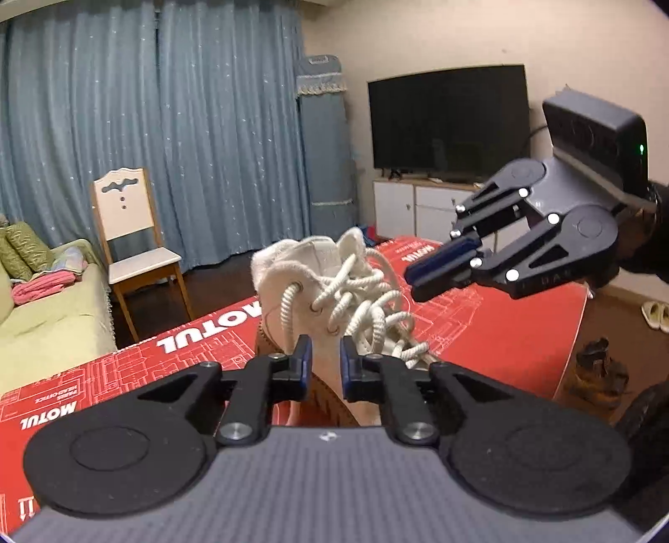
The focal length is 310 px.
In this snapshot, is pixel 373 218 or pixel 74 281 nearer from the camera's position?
pixel 74 281

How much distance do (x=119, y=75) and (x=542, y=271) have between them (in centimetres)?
256.0

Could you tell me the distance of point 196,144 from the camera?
6.984 ft

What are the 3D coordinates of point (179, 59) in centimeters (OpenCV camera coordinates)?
(-114.8, -159.8, 181.1)

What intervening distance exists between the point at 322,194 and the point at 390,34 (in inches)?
59.29

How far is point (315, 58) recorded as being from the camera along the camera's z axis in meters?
2.192

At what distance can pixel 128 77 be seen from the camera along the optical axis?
5.269 feet

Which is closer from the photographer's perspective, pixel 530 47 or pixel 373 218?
pixel 530 47

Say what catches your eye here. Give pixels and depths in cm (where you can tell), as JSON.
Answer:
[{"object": "chair", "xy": [129, 233]}, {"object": "curtain", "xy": [167, 125], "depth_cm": 192.8}, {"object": "white cabinet", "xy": [418, 208], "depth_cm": 206.3}, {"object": "red printed board", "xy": [501, 334], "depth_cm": 31.2}, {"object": "white shoe", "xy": [330, 292], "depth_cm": 18.9}, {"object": "dark television", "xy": [447, 121], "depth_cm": 174.7}]

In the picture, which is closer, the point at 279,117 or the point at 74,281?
the point at 74,281

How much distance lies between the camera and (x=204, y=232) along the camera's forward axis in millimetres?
2342

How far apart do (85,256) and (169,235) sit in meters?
0.698

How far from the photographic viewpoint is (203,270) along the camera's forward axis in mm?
2407

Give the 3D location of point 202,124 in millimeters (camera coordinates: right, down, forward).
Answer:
(-979, -1108, 2111)

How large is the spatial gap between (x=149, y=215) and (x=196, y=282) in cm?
70.4

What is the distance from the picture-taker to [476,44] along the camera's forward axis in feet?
4.951

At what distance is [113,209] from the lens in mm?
1494

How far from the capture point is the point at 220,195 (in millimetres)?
2378
